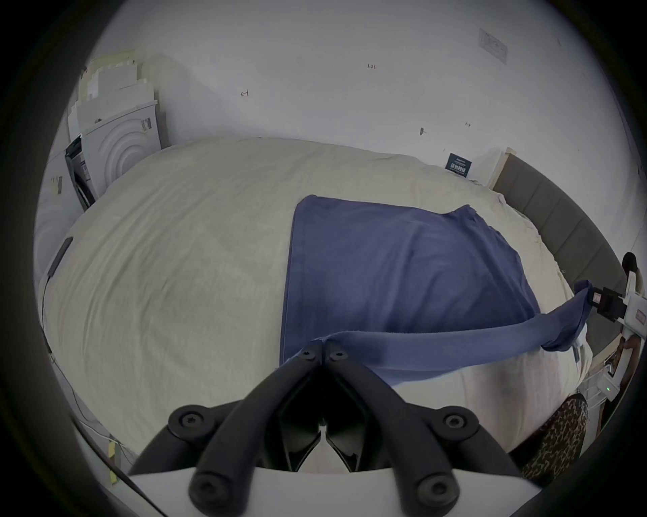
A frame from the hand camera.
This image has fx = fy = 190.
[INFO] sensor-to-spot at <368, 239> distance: 35 centimeters
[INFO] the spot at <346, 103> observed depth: 76 centimeters
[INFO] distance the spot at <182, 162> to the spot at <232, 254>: 62 centimeters
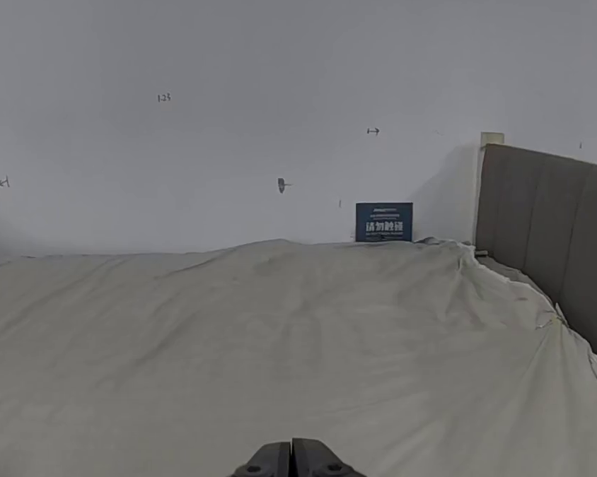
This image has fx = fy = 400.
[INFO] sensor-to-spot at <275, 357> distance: 61 centimeters
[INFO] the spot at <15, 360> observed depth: 58 centimeters
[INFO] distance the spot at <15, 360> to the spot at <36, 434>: 22 centimeters
